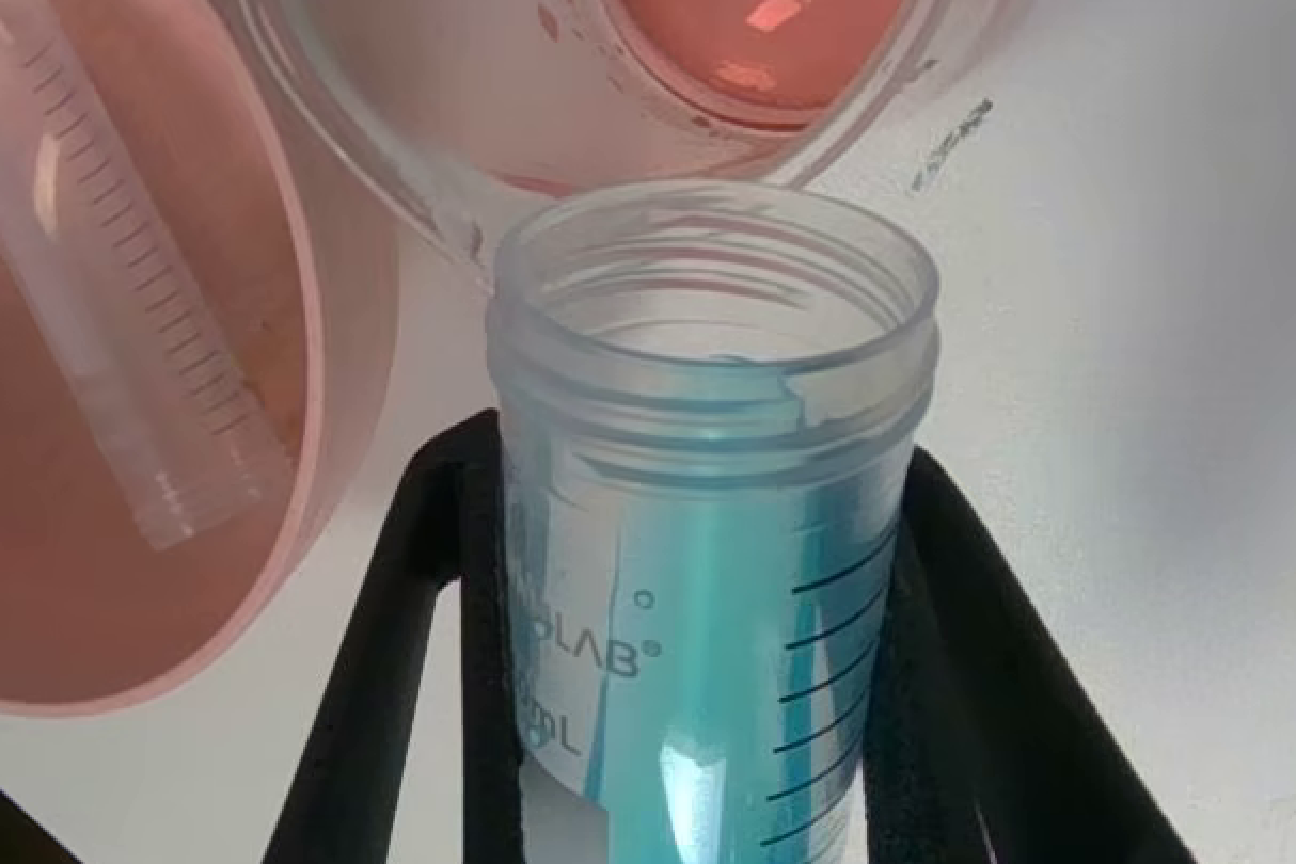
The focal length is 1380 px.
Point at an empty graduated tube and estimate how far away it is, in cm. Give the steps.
Location: (103, 295)
Edge pixels: (12, 271), (150, 199)
Span in pixels = √((150 − 12)² + (271 − 199)²) = 156 px
True span ≈ 2.8 cm
Distance from the camera = focal length × true span ÷ span in pixels = 1380 × 2.8 ÷ 156 = 24.8 cm
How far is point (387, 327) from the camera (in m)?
0.24
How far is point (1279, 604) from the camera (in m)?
0.23
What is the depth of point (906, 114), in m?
0.23
